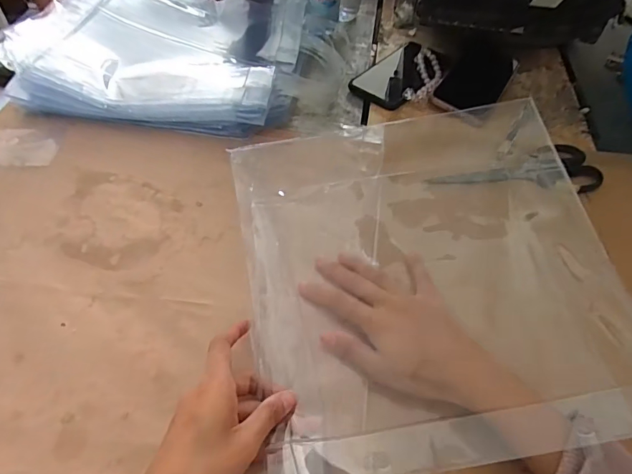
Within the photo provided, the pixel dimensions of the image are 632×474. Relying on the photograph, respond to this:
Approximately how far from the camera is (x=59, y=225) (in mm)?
420

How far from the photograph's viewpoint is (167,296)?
378mm

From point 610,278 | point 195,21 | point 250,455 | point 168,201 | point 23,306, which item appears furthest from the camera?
point 195,21

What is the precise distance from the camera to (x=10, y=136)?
49.7cm

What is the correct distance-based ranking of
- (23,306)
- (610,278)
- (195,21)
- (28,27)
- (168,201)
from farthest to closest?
(195,21) > (28,27) > (168,201) > (23,306) > (610,278)

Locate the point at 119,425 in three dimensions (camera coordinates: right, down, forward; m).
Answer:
(-0.143, 0.138, 0.312)

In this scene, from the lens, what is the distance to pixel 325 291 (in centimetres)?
36.7

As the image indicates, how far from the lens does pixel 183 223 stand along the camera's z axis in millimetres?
428

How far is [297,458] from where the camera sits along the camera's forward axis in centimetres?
29.4

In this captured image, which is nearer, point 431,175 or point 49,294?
point 49,294

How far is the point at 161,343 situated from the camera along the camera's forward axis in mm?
355

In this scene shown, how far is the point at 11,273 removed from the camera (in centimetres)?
38.7

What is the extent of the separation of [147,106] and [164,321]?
258 millimetres

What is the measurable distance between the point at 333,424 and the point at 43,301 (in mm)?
267

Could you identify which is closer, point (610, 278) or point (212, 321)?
point (610, 278)

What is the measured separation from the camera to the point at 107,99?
1.623 feet

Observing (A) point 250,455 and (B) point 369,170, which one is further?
(B) point 369,170

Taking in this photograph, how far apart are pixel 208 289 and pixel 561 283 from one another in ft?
0.969

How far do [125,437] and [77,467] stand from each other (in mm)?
33

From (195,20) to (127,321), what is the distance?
1.622 ft

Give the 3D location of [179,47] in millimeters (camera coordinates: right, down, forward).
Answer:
(-194, -269, 608)

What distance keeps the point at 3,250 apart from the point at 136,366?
0.611 feet

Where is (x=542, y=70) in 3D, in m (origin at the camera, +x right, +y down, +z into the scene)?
(0.335, -0.247, 0.634)
